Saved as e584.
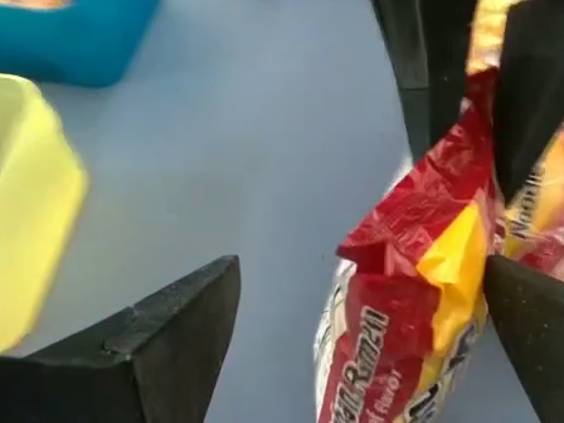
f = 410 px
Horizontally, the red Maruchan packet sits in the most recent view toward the right.
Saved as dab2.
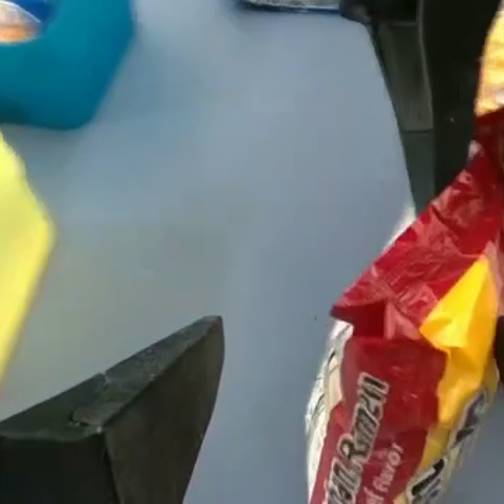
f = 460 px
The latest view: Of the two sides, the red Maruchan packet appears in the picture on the right.
